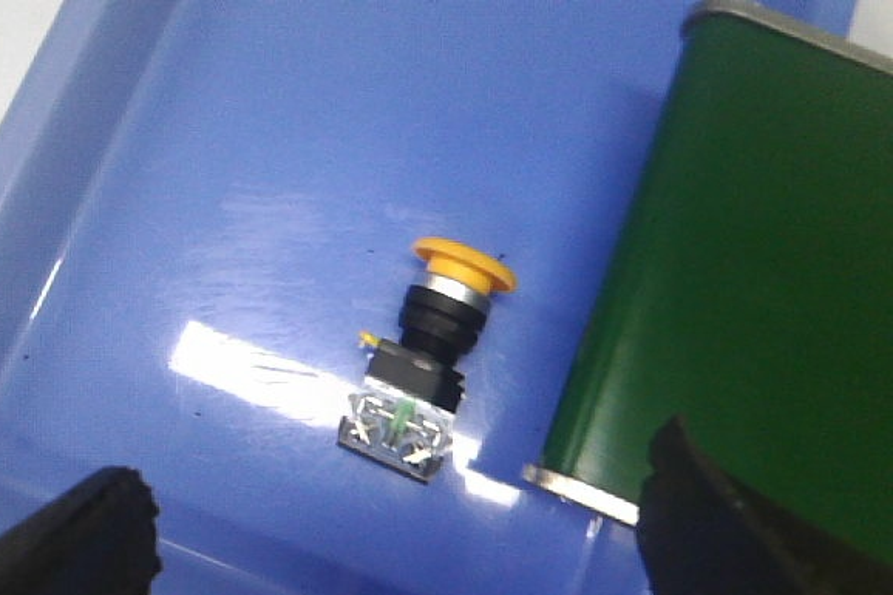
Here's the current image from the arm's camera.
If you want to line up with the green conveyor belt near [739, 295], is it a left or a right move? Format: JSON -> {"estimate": "right"}
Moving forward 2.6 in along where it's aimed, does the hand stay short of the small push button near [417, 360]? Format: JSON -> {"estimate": true}
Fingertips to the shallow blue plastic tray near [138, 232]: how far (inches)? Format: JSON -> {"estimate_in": 7.9}
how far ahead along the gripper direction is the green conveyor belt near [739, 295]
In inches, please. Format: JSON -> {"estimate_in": 4.0}
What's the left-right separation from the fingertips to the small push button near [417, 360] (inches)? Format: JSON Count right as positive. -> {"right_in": 0.3}
